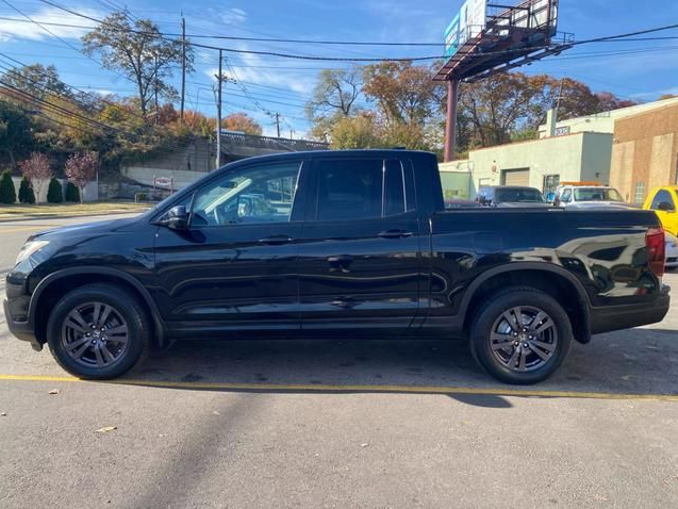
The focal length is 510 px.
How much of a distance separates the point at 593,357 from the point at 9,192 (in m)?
38.9

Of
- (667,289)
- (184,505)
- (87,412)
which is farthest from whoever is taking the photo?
(667,289)

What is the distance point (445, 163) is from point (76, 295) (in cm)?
4352

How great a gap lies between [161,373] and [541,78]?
207 ft

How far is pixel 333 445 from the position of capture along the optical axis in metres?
3.39

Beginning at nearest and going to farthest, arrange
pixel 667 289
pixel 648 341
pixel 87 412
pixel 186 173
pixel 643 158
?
pixel 87 412 < pixel 667 289 < pixel 648 341 < pixel 643 158 < pixel 186 173

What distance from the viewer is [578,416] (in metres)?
3.86

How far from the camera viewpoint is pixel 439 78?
46.6m

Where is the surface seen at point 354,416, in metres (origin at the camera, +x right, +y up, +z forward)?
(0.12, -1.22, 3.82)

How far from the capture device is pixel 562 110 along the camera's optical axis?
62.2 m

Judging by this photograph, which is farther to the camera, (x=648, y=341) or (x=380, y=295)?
(x=648, y=341)

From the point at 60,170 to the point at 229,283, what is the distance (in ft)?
179

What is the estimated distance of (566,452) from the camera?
335 cm

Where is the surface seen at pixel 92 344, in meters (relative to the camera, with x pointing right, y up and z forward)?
(-2.15, -0.78, 4.43)

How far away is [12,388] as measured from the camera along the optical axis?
4282 millimetres

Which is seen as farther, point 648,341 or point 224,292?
point 648,341

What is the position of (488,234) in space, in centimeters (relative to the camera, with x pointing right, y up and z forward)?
(127, 17, 434)

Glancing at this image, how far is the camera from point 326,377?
4.63 metres

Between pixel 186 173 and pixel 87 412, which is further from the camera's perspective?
pixel 186 173

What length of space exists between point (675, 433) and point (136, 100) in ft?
224

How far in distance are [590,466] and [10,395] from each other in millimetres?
4335

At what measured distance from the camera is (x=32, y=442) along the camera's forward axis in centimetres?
339

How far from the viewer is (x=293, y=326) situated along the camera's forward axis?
437cm
